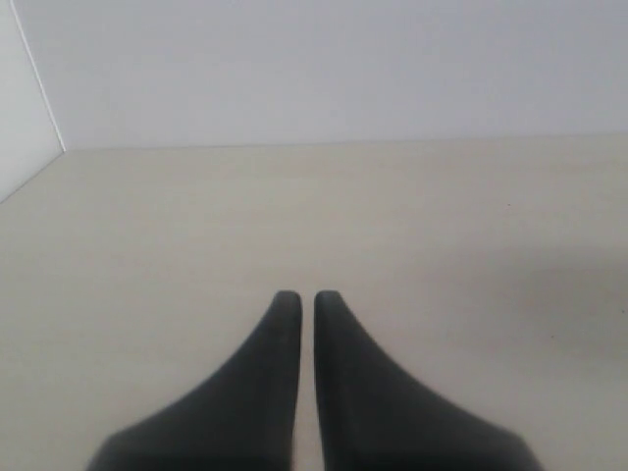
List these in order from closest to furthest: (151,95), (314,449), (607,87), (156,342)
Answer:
(314,449), (156,342), (607,87), (151,95)

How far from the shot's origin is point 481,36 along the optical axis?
1.950 ft

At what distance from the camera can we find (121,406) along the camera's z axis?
1.108ft

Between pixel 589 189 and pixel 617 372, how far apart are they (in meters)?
0.259

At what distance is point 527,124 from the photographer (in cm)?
65.1

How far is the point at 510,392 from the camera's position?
0.321m

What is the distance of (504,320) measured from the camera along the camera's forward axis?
37.5 cm

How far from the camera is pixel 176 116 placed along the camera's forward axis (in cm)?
70.5

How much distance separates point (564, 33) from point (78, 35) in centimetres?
61.6

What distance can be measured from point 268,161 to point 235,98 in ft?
0.333

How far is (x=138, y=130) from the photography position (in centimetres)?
72.6

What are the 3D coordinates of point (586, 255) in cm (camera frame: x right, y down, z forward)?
(24.2, 3.7, 43.2)

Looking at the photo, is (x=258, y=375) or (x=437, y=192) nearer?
(x=258, y=375)

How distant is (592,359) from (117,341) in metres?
0.353

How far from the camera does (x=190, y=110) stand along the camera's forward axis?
0.696 meters

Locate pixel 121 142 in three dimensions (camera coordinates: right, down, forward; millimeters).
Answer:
(-292, -108, 742)

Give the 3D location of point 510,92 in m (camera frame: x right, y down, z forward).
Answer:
(0.257, -0.157, 0.631)

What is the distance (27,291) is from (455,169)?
1.577 feet

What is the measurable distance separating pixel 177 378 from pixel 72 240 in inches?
10.08

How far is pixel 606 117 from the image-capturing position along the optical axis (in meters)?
0.634

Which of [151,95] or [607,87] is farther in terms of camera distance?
[151,95]

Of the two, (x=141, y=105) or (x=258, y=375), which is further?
(x=141, y=105)

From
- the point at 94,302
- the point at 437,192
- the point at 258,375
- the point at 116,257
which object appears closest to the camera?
the point at 258,375
